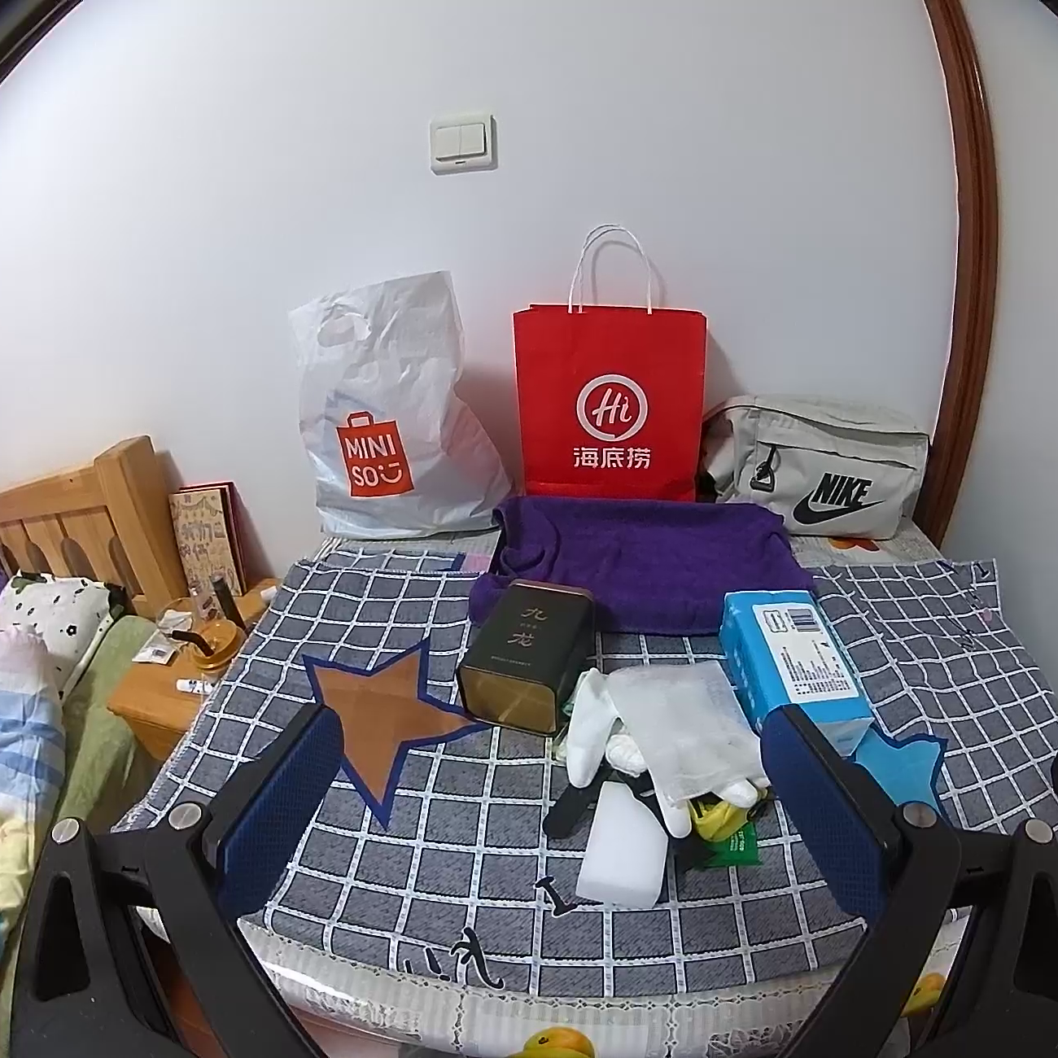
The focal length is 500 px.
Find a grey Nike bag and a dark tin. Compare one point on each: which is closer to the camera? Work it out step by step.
Grey Nike bag: pixel (823, 465), depth ≈ 58.1 cm
Dark tin: pixel (530, 652), depth ≈ 37.3 cm
Depths: 37.3 < 58.1
Closer: dark tin
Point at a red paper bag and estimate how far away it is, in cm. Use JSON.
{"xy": [611, 404], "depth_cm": 57.7}
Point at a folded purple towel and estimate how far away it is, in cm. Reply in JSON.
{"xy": [636, 562], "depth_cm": 57.5}
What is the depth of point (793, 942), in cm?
22.3
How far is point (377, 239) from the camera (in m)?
0.565
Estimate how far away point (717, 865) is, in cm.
27.9
